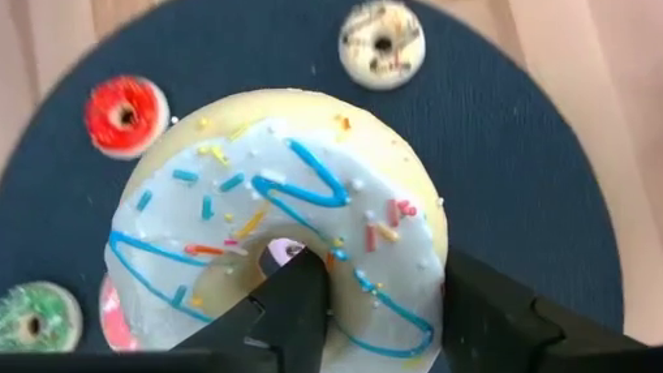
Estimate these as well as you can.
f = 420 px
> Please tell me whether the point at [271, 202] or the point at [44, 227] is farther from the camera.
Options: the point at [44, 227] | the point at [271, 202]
the point at [44, 227]
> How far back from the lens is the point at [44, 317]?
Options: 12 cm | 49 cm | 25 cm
25 cm
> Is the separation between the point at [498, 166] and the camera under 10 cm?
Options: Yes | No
No
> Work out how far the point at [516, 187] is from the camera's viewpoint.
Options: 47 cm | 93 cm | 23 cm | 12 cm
23 cm
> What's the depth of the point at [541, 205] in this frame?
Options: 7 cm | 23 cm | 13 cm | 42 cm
23 cm
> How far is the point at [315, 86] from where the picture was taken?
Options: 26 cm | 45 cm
26 cm
